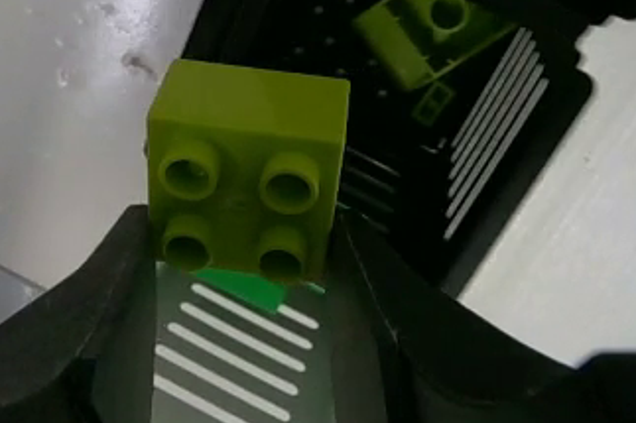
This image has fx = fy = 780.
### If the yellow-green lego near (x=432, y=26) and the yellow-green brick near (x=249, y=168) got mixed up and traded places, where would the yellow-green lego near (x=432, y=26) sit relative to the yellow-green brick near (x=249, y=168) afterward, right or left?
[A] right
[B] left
B

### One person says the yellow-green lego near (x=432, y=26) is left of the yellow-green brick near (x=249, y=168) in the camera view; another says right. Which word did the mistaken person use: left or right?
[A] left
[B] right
A

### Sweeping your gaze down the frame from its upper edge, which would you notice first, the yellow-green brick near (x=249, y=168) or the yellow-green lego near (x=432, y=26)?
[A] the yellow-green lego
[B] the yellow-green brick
A

